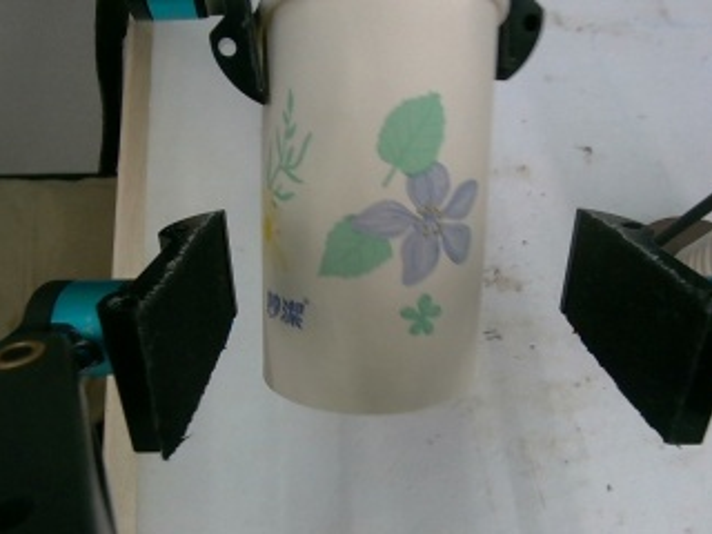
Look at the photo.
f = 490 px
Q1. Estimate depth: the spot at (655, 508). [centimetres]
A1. 21.2 cm

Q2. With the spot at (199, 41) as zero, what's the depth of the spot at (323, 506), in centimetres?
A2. -9.8 cm

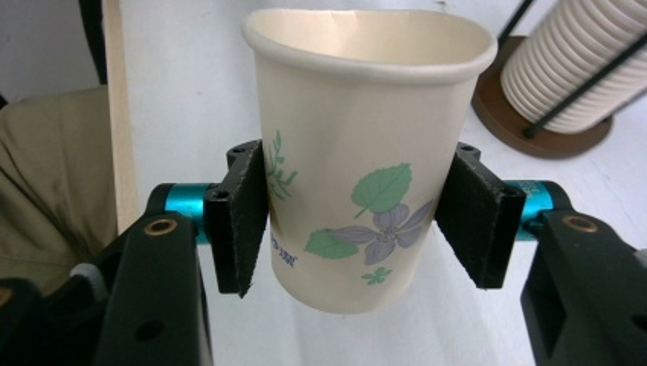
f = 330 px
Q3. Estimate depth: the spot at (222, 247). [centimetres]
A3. 7.8 cm

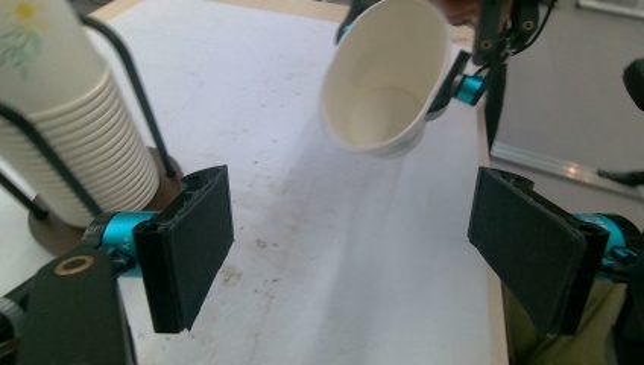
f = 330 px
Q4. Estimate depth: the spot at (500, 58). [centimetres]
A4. 19.1 cm

